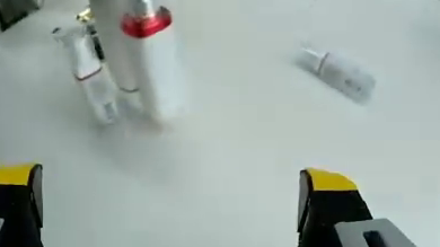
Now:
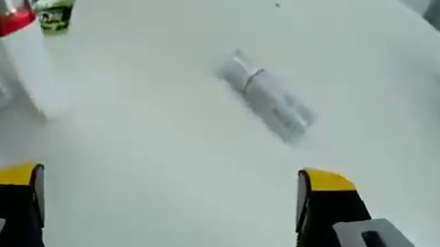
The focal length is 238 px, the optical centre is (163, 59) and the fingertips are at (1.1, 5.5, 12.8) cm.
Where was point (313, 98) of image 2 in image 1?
[370, 66]
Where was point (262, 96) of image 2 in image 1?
[333, 73]
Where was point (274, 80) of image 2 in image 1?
[340, 59]
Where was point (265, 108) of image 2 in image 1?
[339, 81]
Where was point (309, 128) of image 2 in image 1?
[374, 89]
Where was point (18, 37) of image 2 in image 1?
[157, 38]
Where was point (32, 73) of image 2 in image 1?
[163, 75]
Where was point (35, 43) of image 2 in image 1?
[169, 44]
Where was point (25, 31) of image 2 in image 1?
[162, 32]
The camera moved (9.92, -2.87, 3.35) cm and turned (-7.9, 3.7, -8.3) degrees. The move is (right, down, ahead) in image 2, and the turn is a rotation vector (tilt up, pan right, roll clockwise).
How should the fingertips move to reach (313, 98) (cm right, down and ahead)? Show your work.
In image 1: (370, 66)
Lens distortion: too large to triangulate
Estimated depth ≈ 25.7 cm
Right of the camera ≈ 19.0 cm
Down from the camera ≈ 4.9 cm
Offset = (right, down, depth) − fingertips = (19.0, 4.9, 25.7) − (1.1, 5.5, 12.8) = (17.9, -0.6, 12.9) cm
Is that point where the fingertips would close? no
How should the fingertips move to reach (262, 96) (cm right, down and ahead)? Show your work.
In image 1: (333, 73)
Lens distortion: too large to triangulate
Estimated depth ≈ 23.8 cm
Right of the camera ≈ 10.5 cm
Down from the camera ≈ 4.0 cm
Offset = (right, down, depth) − fingertips = (10.5, 4.0, 23.8) − (1.1, 5.5, 12.8) = (9.4, -1.5, 11.0) cm
Is that point where the fingertips would close? no
